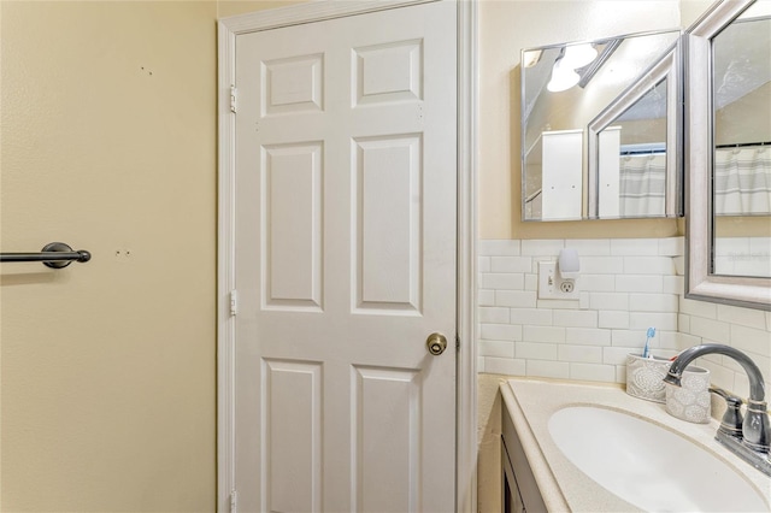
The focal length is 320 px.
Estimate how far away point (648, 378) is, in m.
0.895
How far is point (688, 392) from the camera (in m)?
0.770
